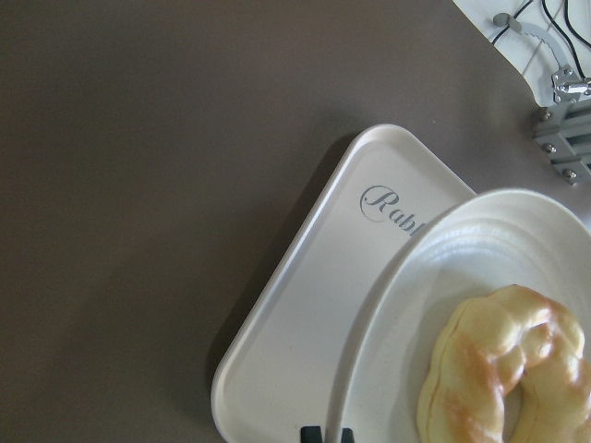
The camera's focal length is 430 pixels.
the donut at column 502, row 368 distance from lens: 18.0 cm
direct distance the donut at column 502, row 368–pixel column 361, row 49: 23.4 cm
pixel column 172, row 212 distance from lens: 25.5 cm
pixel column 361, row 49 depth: 31.3 cm
